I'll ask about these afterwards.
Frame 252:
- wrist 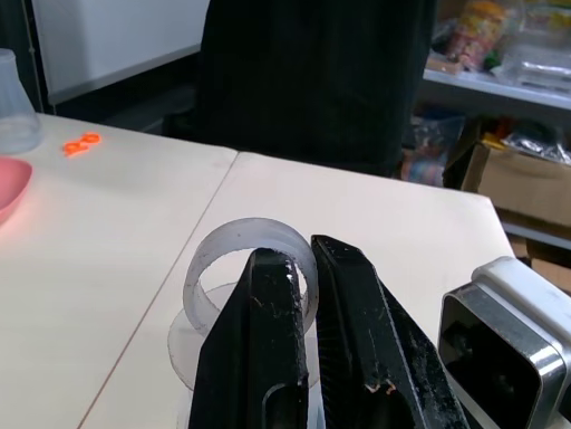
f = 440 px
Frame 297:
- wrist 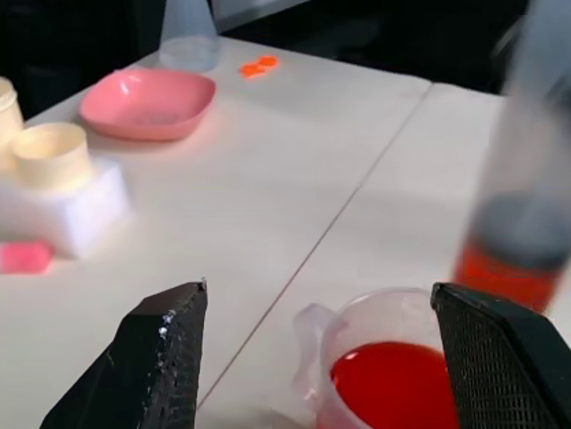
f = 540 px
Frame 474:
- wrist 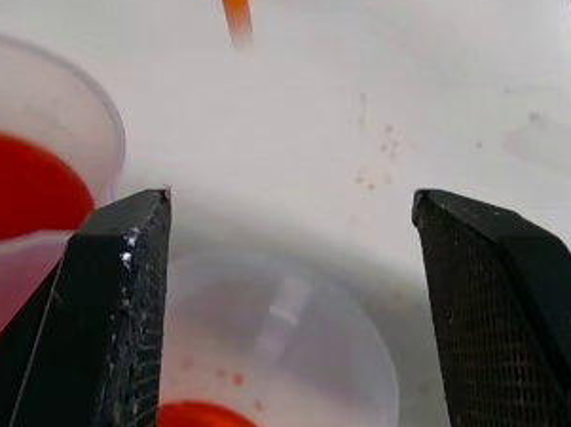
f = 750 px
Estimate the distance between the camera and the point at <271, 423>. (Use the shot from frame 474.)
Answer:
0.259m
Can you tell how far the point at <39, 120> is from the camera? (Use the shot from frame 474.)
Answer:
0.247m
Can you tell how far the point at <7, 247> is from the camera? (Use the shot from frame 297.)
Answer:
0.458m
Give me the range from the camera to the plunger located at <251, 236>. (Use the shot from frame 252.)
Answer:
0.095m
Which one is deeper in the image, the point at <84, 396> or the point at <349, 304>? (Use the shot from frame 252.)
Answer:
the point at <84, 396>
